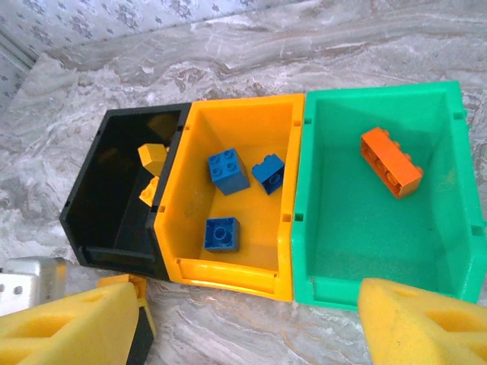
[request] In standard image coordinates, is the x value of the red-orange lego at (x=401, y=176) greater than half the image width?
A: yes B: no
[reply] A
[request] Slicing the image top to bottom at a point between the small blue brick at (x=227, y=169) and the red-orange lego at (x=401, y=176), would the small blue brick at (x=227, y=169) be in the right or left half?
A: right B: left
[reply] B
